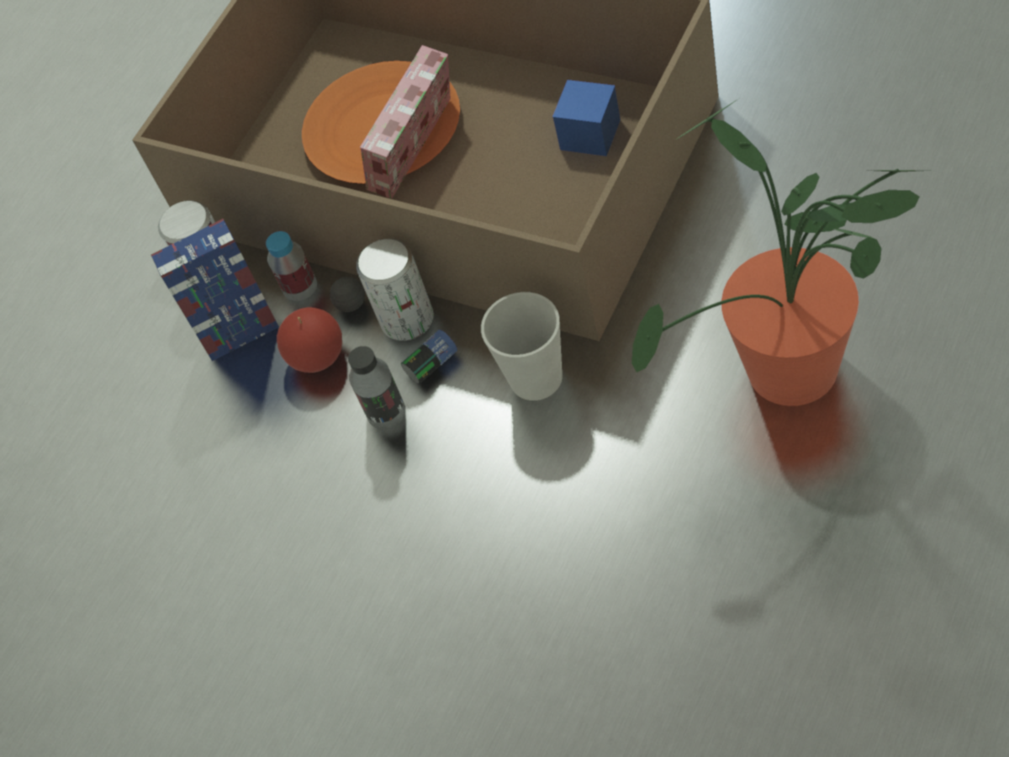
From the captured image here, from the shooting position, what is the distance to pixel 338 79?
2.094 meters

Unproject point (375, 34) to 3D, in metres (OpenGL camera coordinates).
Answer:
(-0.180, 0.481, -2.158)

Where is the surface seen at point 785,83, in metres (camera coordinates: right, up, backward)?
(0.360, 0.377, -1.975)

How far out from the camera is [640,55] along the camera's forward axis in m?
1.971

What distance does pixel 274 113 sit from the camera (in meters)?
2.108

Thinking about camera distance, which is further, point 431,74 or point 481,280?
point 431,74

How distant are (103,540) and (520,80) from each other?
807 mm

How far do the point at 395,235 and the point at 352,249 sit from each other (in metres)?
0.093

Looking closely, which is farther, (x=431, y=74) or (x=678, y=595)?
(x=431, y=74)

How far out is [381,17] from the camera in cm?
213.5

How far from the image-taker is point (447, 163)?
2.000 m

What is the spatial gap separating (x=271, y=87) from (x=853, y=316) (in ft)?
3.011

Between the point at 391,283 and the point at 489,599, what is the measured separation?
14.92 inches

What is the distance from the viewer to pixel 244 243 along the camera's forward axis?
6.524 ft

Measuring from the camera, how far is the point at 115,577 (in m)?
1.749

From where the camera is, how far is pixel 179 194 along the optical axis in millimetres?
1953

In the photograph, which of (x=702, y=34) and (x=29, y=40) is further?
(x=29, y=40)
